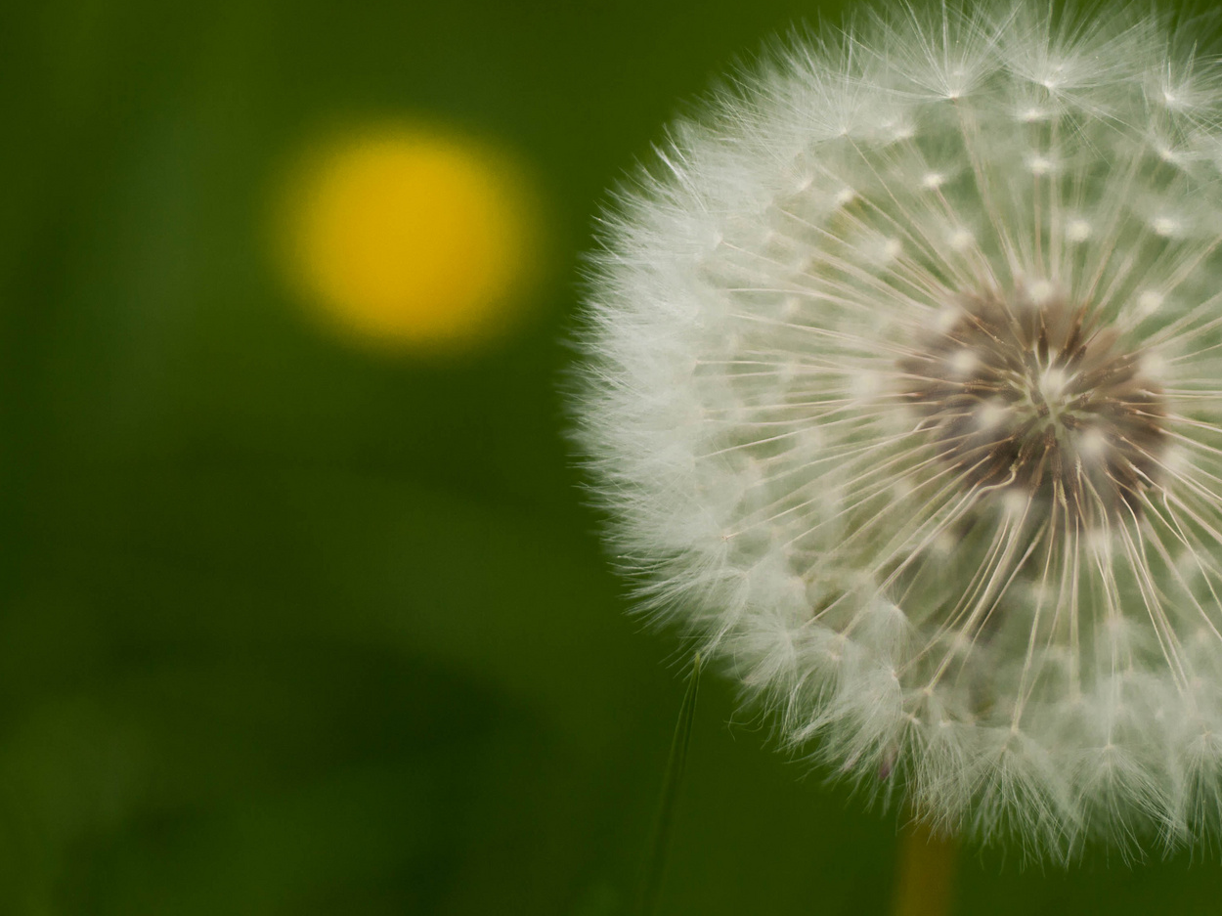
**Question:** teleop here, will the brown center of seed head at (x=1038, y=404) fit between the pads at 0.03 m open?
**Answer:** yes

